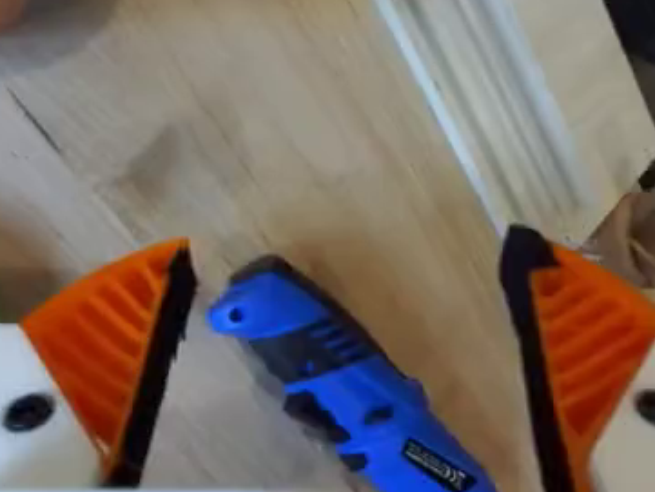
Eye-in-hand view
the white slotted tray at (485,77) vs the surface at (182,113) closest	surface at (182,113)
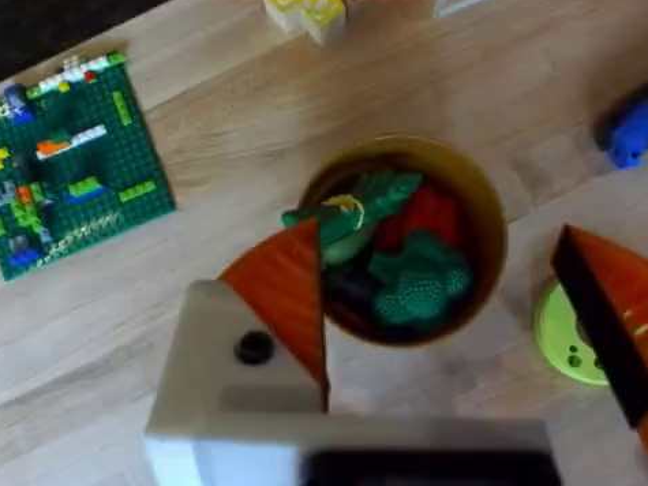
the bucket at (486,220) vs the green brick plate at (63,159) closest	bucket
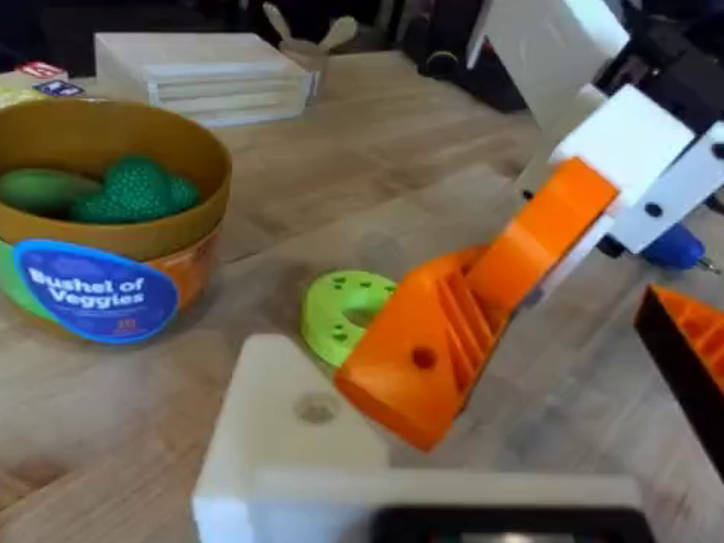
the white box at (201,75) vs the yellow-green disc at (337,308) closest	yellow-green disc
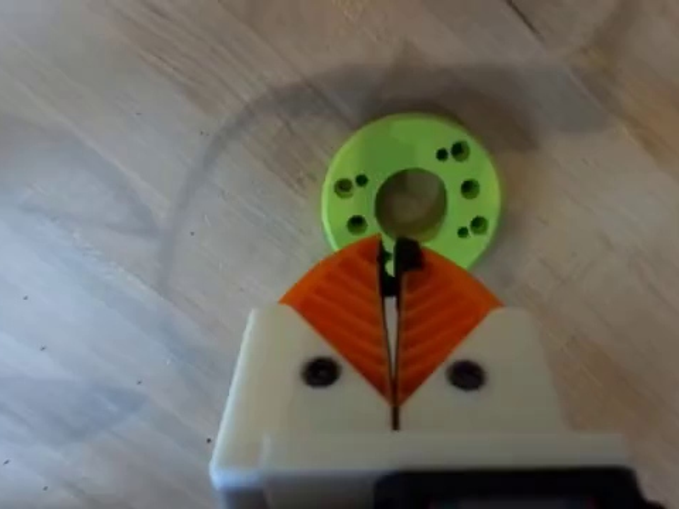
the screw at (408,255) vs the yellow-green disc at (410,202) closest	screw
